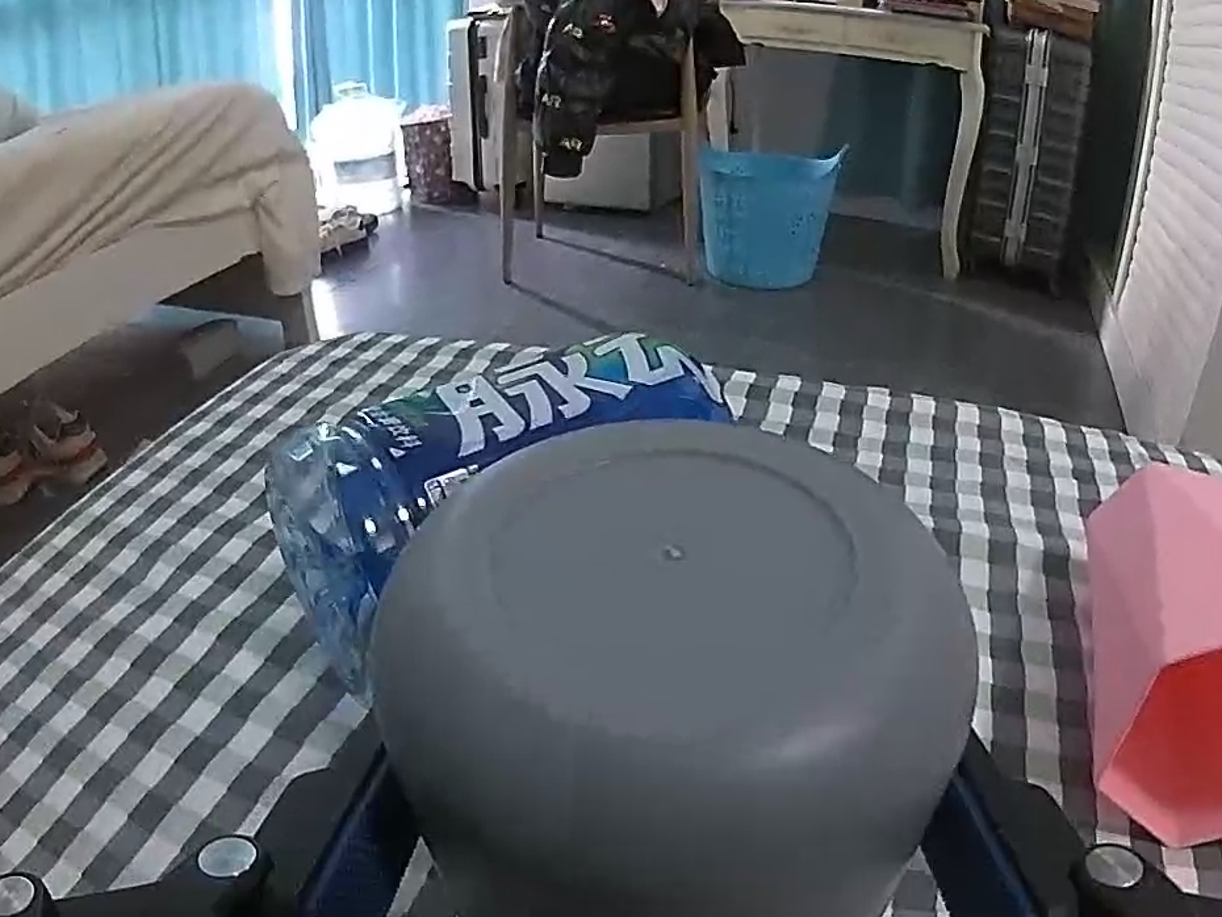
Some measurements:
width of the teal-lidded bin at x=764, y=201?
About 29.7 centimetres
Who's closer to the camera, the blue plastic bottle at x=347, y=492 or the teal-lidded bin at x=764, y=201?
The blue plastic bottle
